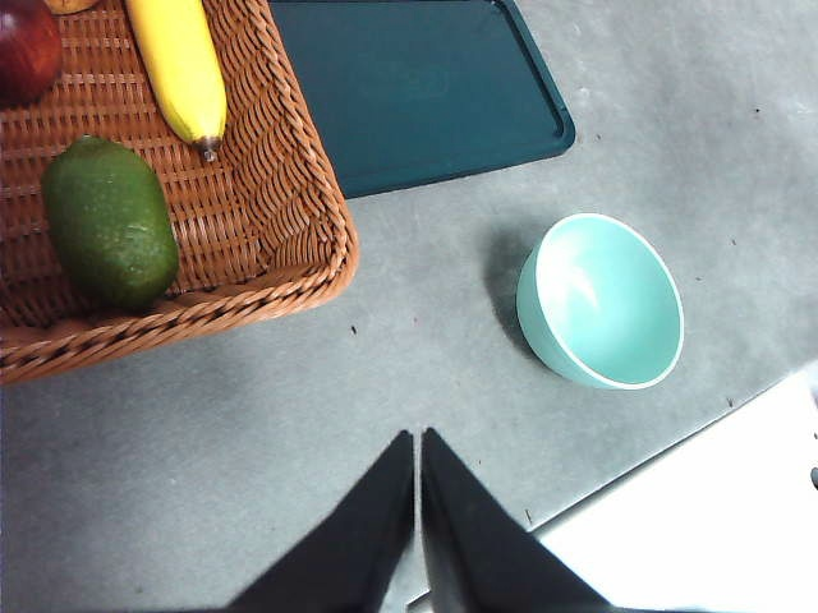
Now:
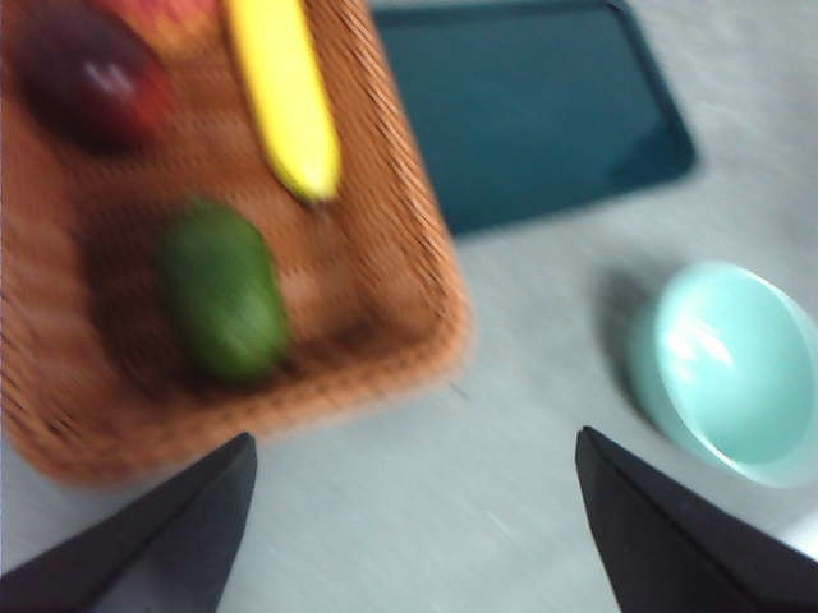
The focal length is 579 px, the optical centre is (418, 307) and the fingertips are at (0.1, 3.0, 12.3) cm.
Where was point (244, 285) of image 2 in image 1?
[133, 212]
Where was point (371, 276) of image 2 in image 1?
[260, 214]
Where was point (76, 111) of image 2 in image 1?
out of view
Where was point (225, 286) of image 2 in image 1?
[114, 212]
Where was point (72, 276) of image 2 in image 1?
out of view
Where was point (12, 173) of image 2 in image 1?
out of view
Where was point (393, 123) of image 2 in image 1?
[280, 72]
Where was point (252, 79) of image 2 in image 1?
[145, 31]
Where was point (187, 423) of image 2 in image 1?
[74, 342]
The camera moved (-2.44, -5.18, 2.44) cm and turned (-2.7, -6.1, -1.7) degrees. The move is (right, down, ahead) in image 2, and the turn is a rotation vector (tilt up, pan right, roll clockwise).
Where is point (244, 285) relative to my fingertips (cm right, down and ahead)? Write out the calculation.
Same point in image 1: (133, 212)
Lens distortion: small
Corrected for the turn = (133, 212) rotated by (2.7, 6.1, 1.7) degrees = (207, 181)
Shift in y = 181 - 285 = -104 px
Pixels from centre = 181 - 307 = -126 px
Depth = (focal length * move down - pixels from centre * move ahead) / shift = (579 * (-5.18) - (-126) * 2.44) / (-104) = (-2999.22 - (-307.44)) / (-104) = -2691.78 / (-104) = 25.9 cm
Right of the camera = (x - centre x) * depth / focal length = (244 - 418) * 25.9 / 579 = -7.8 cm
Down from the camera = (y - centre y) * depth / focal length = (285 - 307) * 25.9 / 579 = -1.0 cm
Offset = (right, down, depth) - fingertips = (-7.8, -1.0, 25.9) - (0.1, 3.0, 12.3) = (-7.9, -4.0, 13.6) cm
Is that point where the fingertips would close? no
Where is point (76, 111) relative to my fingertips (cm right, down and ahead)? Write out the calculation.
Same point in image 1: out of view, so can't triangulate
Depth: about 25.7 cm
Right of the camera = (x - centre x) * depth / focal length = (76 - 418) * 25.7 / 579 = -15.2 cm
Down from the camera = (y - centre y) * depth / focal length = (111 - 307) * 25.7 / 579 = -8.7 cm
Offset = (right, down, depth) - fingertips = (-15.2, -8.7, 25.7) - (0.1, 3.0, 12.3) = (-15.3, -11.7, 13.4) cm
Is that point where the fingertips would close? no
